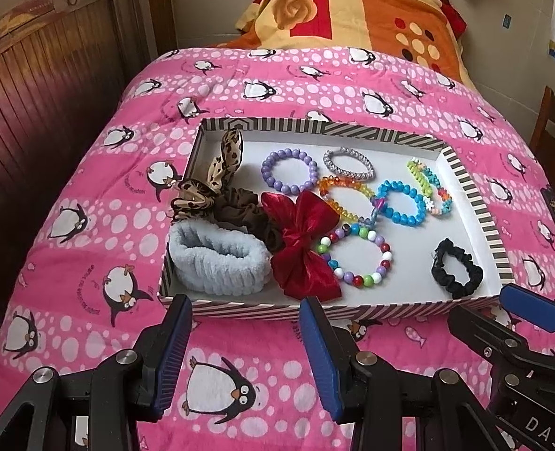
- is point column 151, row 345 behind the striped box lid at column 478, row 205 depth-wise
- no
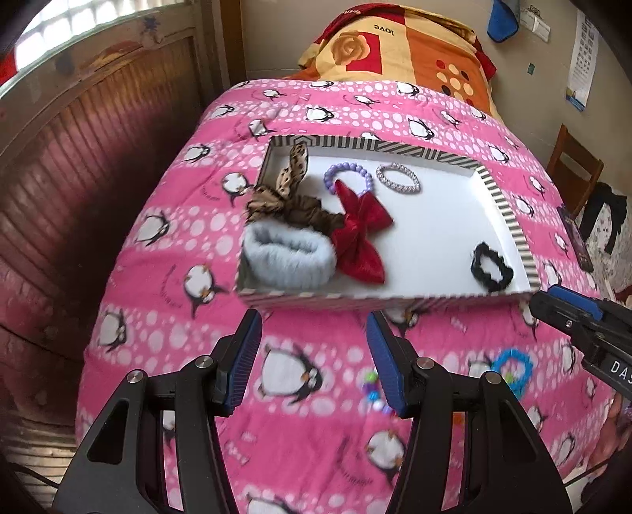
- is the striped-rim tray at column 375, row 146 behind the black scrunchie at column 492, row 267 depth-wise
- yes
